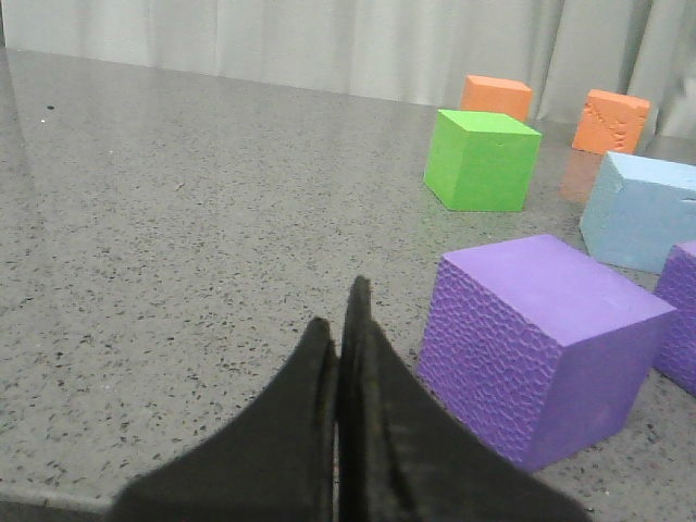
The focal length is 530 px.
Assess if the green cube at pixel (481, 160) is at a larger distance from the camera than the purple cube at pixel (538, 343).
Yes

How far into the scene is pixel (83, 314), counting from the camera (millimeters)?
Pixel (83, 314) lies at roughly 239 millimeters from the camera.

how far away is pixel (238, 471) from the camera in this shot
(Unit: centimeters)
Pixel (238, 471) is at a depth of 6 centimeters.

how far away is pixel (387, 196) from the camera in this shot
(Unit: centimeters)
In camera coordinates, pixel (387, 196) has a depth of 41 centimeters.

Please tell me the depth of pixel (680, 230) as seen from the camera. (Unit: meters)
Pixel (680, 230) has a depth from the camera of 0.33 meters.

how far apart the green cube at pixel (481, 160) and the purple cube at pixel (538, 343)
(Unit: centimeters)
A straight line from the green cube at pixel (481, 160) to the purple cube at pixel (538, 343) would be 24 centimeters long.

